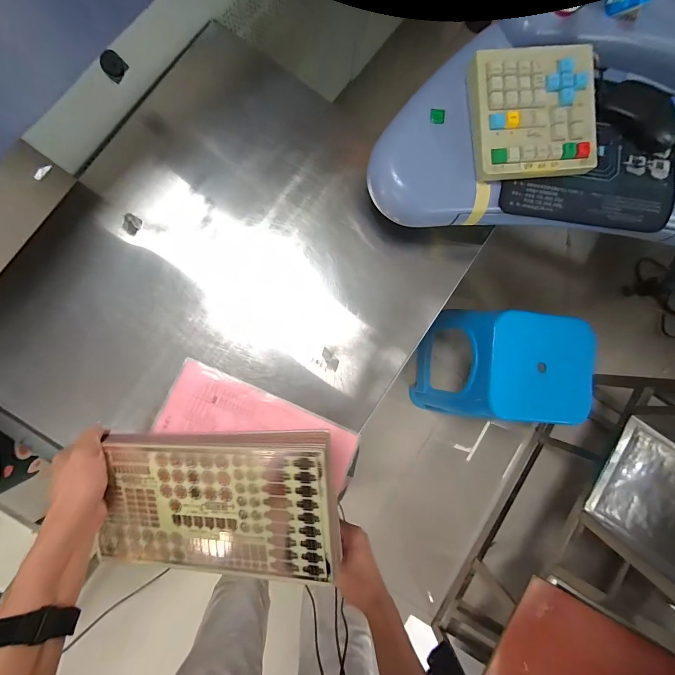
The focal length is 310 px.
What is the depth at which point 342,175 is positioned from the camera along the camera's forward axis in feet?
1.652

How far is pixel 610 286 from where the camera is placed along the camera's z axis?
129.5 centimetres

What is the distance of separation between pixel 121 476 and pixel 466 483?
148.3 centimetres

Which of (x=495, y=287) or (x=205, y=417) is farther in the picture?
(x=495, y=287)

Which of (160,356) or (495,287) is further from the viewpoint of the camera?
(495,287)

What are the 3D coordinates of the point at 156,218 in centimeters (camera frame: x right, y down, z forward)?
(-29.2, -19.2, 49.4)

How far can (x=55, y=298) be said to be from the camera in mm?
478

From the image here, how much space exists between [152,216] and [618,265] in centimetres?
161.9

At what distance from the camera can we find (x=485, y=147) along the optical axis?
403 mm

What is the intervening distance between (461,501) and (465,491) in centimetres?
4.8

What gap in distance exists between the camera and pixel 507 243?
4.144 ft

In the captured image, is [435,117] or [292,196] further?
[292,196]

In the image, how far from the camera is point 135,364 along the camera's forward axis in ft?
1.588

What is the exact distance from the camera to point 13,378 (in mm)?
469

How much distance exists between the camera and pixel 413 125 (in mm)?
434

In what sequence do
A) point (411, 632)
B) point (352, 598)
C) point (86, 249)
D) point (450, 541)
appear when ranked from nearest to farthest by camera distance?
point (352, 598), point (86, 249), point (411, 632), point (450, 541)

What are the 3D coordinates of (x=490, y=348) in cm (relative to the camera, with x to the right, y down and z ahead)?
(37.8, 2.8, 76.0)

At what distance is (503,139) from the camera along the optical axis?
1.317 feet

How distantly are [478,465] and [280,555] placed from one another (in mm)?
1378

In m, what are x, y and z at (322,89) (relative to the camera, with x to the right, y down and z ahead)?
(-0.048, -0.813, 1.005)

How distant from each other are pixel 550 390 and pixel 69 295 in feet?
3.285

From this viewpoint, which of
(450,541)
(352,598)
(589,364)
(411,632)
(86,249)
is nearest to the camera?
(352,598)

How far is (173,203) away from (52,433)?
398mm
